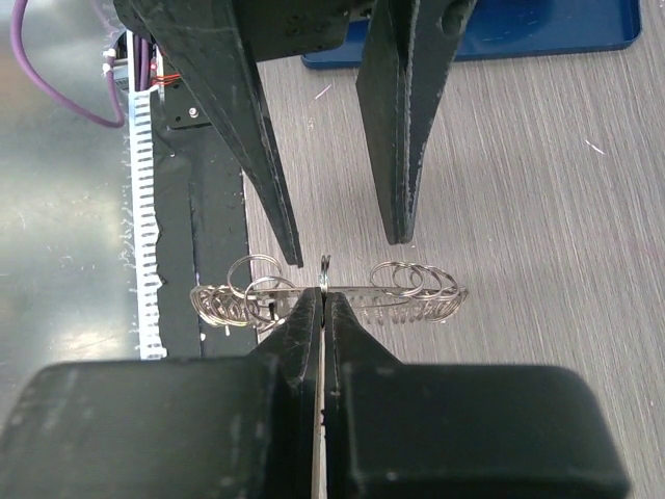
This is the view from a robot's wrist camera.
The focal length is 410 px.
From the camera's viewpoint, the closer of the point at (314, 30) and the point at (343, 353) is the point at (343, 353).
The camera sees the point at (136, 355) at a depth of 42.7 centimeters.
The distance between the lens and the point at (17, 376) is 43.6 centimeters.
